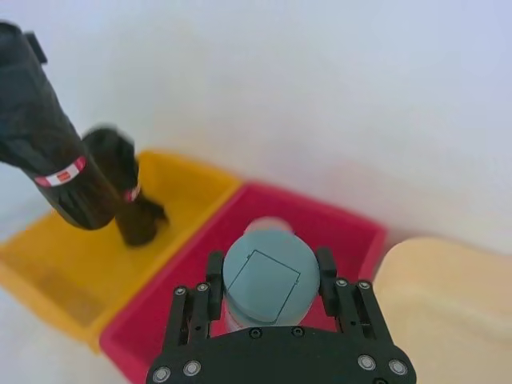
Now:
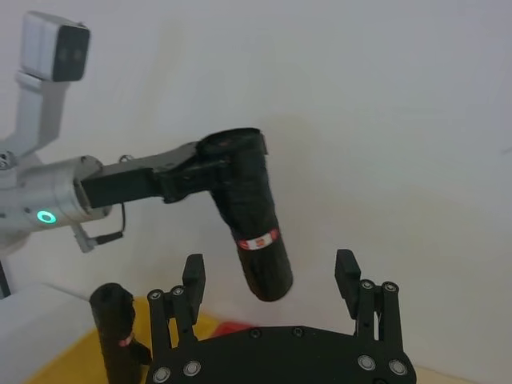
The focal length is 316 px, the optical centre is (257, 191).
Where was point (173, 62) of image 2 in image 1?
out of view
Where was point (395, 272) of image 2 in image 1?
out of view
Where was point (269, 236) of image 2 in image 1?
moved
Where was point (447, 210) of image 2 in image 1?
out of view
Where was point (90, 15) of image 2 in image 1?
out of view
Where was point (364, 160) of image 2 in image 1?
out of view
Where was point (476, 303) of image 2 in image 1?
out of view
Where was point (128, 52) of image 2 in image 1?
out of view
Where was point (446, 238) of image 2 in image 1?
out of view
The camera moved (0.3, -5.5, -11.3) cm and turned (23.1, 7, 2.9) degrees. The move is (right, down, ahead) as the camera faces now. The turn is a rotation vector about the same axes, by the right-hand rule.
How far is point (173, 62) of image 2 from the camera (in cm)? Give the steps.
Match in image 1: out of view, so can't triangulate
Depth ≈ 40.9 cm
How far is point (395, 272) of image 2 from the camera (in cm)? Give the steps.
Match in image 1: out of view, so can't triangulate
Depth ≈ 36.8 cm
